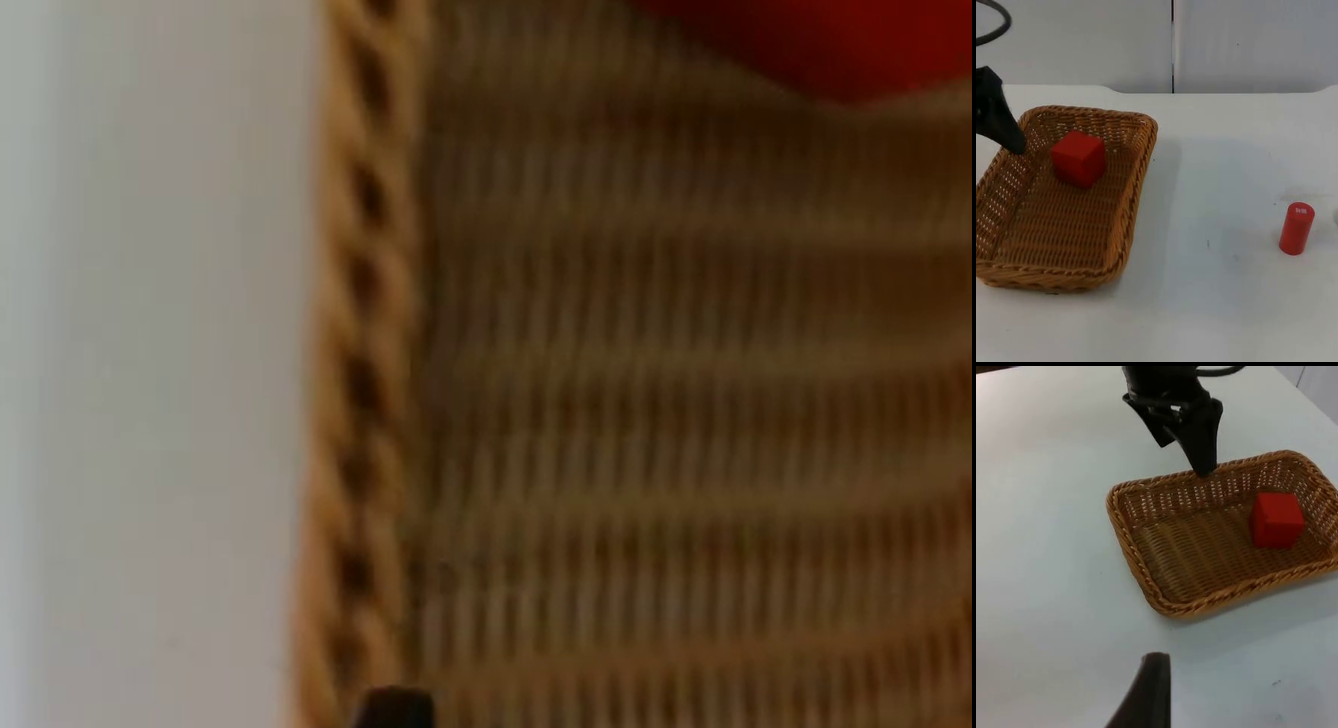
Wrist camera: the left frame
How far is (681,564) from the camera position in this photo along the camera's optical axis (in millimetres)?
246

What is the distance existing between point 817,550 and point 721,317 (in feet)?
0.154

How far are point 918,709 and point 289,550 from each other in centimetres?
12.4

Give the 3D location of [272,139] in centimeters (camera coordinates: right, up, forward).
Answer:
(-3.6, 3.8, 23.4)

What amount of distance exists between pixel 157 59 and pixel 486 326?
6.9 cm

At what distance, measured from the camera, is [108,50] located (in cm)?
22.4

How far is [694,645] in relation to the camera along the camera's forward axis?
9.75 inches

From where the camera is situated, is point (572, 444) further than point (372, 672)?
Yes

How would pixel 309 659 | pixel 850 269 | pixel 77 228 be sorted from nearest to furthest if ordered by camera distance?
pixel 309 659 → pixel 77 228 → pixel 850 269

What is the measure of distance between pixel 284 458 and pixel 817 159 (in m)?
0.110

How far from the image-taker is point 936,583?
0.269 meters

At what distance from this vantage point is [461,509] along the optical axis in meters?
0.230

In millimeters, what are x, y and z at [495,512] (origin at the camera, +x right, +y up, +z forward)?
(2, -25, 232)

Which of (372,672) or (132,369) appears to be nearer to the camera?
(372,672)

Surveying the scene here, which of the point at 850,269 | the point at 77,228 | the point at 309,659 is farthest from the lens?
the point at 850,269

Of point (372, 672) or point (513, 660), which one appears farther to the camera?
point (513, 660)

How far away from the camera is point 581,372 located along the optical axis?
23.9 centimetres

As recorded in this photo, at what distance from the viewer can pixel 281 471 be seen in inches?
9.24

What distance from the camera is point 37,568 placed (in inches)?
8.64

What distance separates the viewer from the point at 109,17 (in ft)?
0.736

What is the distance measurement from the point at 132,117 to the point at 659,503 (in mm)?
111

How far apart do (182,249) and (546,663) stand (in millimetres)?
93

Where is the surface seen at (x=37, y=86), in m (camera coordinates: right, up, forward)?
(-0.071, 0.044, 0.220)
